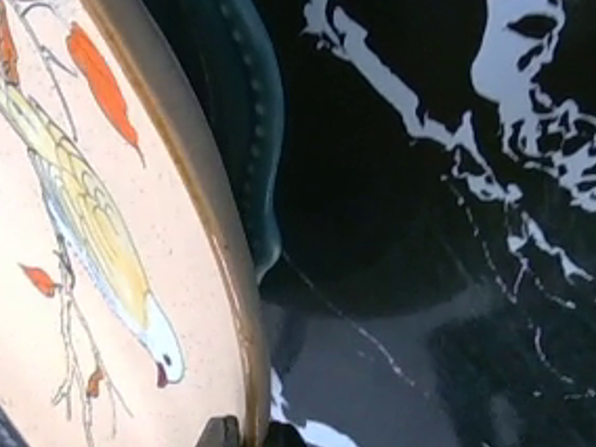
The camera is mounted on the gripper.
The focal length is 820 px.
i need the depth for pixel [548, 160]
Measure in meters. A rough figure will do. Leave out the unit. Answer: 0.15
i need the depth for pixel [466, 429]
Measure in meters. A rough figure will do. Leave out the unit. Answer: 0.20
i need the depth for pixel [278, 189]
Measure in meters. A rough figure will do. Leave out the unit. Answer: 0.20
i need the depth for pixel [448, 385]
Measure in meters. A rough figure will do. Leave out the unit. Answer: 0.20
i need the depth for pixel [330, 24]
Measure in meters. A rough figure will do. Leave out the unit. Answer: 0.17
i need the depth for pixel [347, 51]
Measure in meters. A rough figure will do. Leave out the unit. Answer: 0.17
